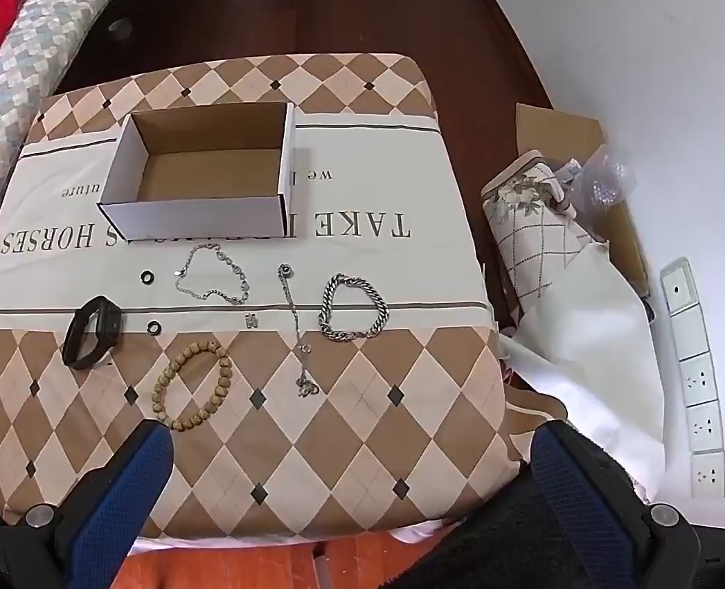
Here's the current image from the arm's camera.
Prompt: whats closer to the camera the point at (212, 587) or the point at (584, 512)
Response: the point at (584, 512)

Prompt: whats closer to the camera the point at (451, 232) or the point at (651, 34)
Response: the point at (451, 232)

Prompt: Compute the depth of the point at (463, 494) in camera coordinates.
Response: 13.6 inches

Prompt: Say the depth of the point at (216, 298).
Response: 15.2 inches

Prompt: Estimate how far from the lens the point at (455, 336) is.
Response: 15.6 inches

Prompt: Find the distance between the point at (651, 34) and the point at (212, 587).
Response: 55.7 inches

